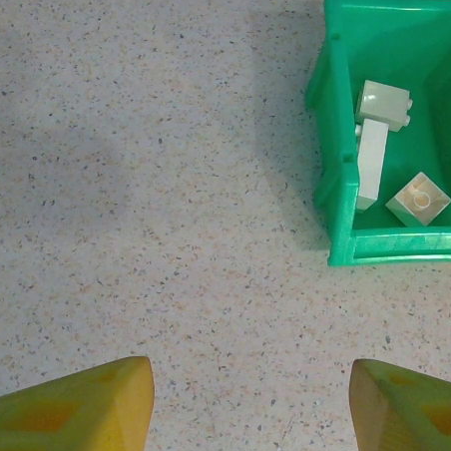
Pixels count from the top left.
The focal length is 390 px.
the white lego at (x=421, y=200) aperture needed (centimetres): 3.6
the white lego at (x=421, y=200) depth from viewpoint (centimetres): 28.9
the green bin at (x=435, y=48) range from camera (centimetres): 30.7
